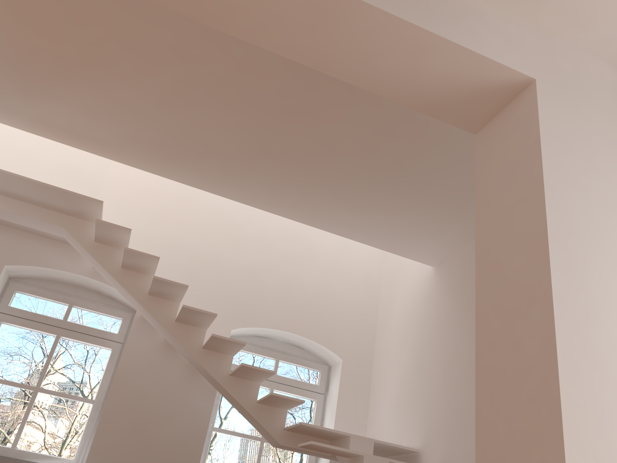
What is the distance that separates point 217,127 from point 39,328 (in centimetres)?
295

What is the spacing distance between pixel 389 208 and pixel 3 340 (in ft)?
17.2

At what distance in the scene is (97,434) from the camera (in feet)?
15.9

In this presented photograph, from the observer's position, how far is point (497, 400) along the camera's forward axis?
224cm

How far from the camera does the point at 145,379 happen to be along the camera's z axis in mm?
5180

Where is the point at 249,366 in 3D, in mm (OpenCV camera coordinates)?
(-490, 1123, 4456)

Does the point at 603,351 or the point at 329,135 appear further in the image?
the point at 329,135

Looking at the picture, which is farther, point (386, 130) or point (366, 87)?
point (386, 130)

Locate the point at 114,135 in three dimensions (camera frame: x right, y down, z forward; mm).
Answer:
(-1591, -782, 4374)

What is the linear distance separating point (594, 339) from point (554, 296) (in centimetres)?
22

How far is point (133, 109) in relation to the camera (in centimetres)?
404

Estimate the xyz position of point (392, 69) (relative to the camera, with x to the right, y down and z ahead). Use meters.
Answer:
(0.44, -0.85, 2.81)

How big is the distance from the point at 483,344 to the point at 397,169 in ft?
6.55

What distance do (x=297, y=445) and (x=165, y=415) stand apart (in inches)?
51.8

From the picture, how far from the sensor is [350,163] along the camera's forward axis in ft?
13.8

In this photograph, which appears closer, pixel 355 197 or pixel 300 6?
pixel 300 6

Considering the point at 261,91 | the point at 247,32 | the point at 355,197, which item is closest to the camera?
the point at 247,32

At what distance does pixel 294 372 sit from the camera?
7.95m

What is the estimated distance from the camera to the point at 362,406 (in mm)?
5856

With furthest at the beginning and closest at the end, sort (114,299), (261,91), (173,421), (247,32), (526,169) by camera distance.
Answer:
(114,299), (173,421), (261,91), (247,32), (526,169)

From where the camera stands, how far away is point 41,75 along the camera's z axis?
3.88 m

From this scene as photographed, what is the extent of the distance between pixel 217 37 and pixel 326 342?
3733 millimetres

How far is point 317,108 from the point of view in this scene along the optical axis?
12.2ft
